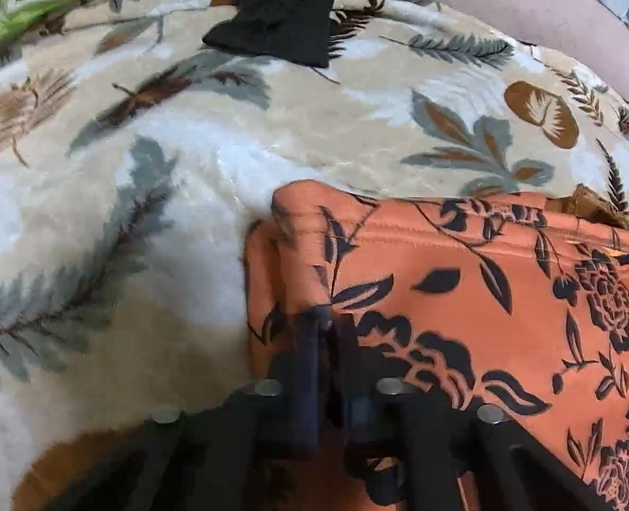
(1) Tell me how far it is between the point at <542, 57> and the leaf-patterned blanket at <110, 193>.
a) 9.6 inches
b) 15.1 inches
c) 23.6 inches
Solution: c
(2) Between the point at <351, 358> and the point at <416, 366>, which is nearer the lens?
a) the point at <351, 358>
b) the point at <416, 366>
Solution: a
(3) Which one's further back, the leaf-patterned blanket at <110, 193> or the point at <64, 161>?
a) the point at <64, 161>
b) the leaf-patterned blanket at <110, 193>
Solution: a
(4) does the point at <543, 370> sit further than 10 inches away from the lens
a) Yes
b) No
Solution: b
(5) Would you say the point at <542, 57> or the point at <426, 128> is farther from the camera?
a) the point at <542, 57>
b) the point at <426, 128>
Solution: a
